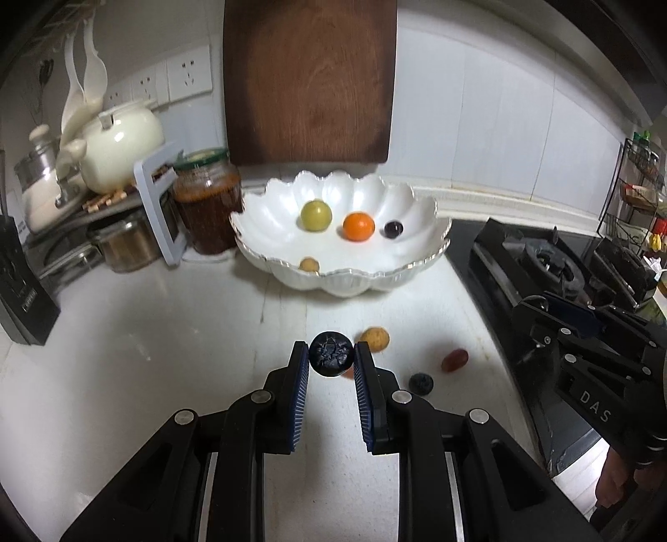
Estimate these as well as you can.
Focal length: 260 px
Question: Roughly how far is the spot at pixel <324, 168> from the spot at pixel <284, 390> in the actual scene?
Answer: 423 mm

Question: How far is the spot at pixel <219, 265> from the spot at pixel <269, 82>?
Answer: 292 mm

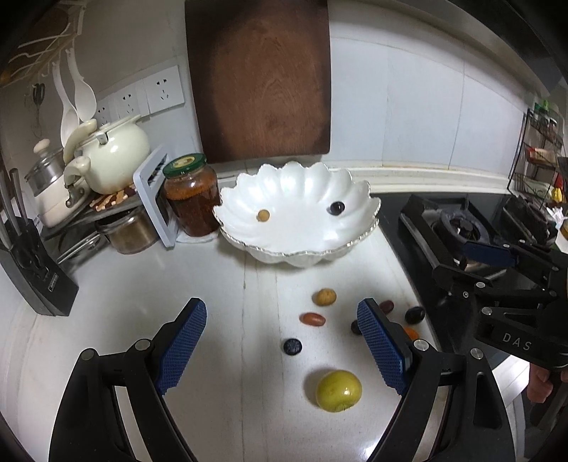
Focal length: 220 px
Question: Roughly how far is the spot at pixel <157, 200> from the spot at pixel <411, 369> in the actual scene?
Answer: 402 mm

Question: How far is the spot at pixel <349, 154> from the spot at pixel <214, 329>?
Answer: 461 mm

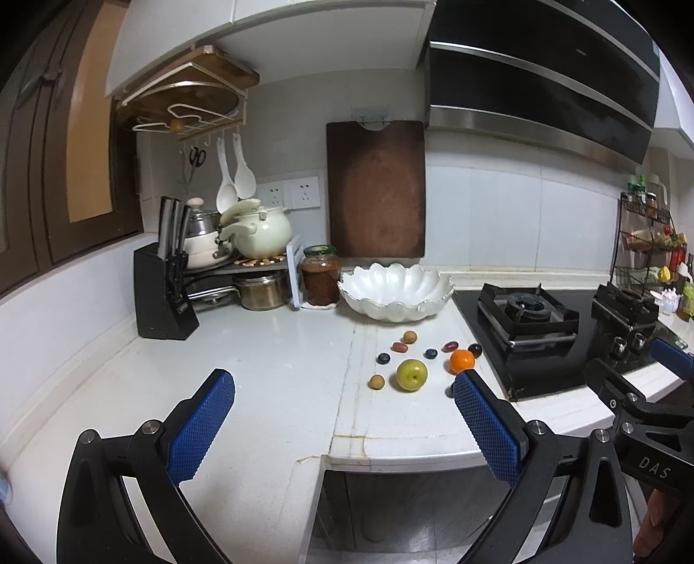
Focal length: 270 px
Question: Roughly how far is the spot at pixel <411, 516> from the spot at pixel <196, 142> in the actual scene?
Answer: 1045 mm

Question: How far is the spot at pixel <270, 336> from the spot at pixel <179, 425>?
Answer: 510 mm

